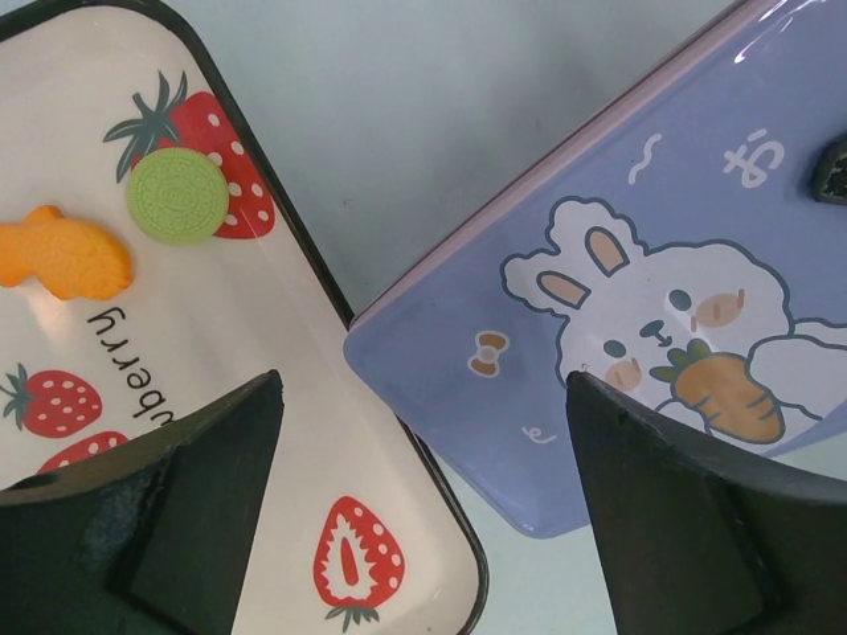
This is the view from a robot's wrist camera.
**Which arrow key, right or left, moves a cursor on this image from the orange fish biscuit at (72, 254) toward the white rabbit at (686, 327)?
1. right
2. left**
1.

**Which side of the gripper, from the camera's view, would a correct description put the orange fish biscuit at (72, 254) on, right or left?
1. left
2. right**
1.

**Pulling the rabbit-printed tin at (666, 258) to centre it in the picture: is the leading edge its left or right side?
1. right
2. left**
2.

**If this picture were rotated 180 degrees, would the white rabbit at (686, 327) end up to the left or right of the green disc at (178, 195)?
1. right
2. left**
2.

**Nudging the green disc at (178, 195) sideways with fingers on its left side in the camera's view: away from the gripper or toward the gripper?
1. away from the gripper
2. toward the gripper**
2.

